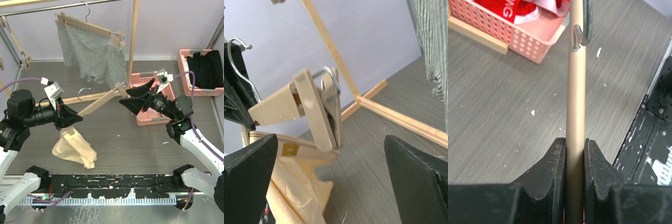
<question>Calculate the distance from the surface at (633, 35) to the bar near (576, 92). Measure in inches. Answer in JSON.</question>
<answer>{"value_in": 23.5}</answer>
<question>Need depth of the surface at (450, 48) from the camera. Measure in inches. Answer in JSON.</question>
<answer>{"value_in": 19.6}</answer>
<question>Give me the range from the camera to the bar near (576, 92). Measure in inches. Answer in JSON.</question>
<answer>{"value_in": 5.1}</answer>
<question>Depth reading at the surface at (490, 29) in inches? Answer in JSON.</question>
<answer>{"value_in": 19.7}</answer>
